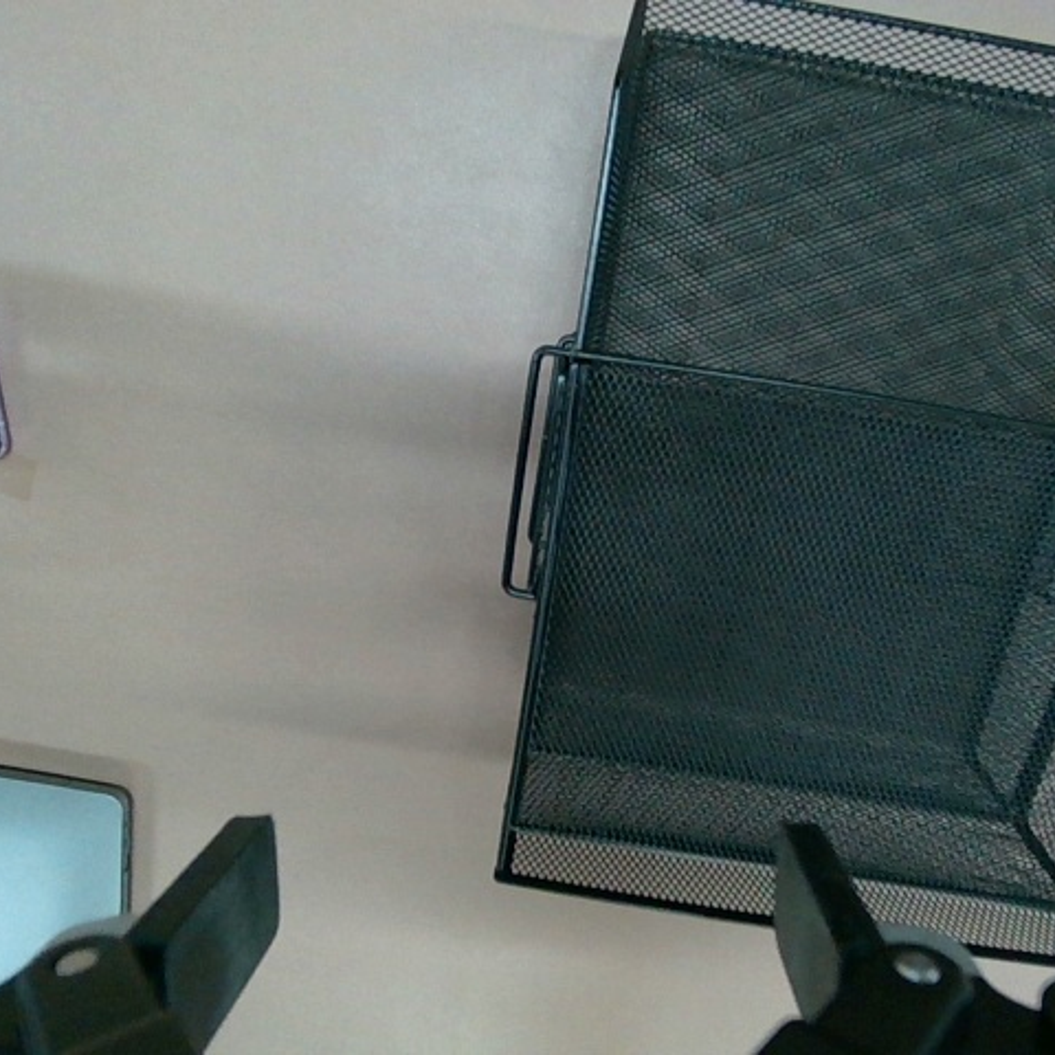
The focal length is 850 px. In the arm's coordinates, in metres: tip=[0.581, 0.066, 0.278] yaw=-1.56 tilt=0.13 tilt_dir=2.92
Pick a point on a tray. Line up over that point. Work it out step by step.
Tray: pixel (543, 528)
Spot straight below the gripper: (578, 516)
Offset right in the image ≈ -0.008 m
Offset up in the image ≈ 0.025 m
Image right, in the arm's axes = (cos(yaw), sin(yaw)) = (cos(-1.56), sin(-1.56)) = (0.011, -1.000)
Image up, in the arm's axes = (-sin(yaw), cos(yaw)) = (1.000, 0.011)
Move = offset right × image right + offset up × image up = -0.008 × (0.011, -1.000) + 0.025 × (1.000, 0.011) = (0.025, 0.008) m
New position = tip + move = (0.581, 0.066) + (0.025, 0.008) = (0.606, 0.074) m
Length of the move = √(0.025² + 0.008²) = 0.026 m
Lined up to begin with (within 0.02 m)? 0.026 ≥ 0.02, so no
